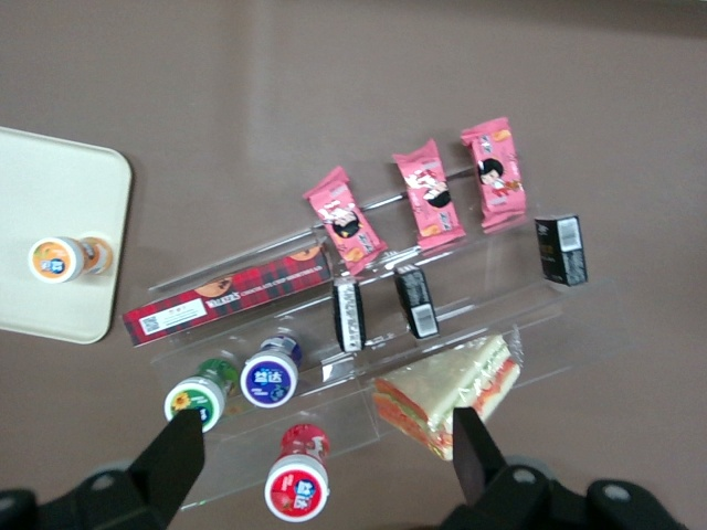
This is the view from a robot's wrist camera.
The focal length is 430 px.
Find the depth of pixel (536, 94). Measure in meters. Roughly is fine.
0.57 meters
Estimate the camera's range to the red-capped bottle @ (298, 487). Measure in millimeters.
367 millimeters
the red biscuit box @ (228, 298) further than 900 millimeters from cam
no
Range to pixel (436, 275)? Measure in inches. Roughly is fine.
23 inches
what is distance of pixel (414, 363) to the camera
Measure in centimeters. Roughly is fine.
43 centimeters
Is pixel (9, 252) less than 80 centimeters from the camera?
yes
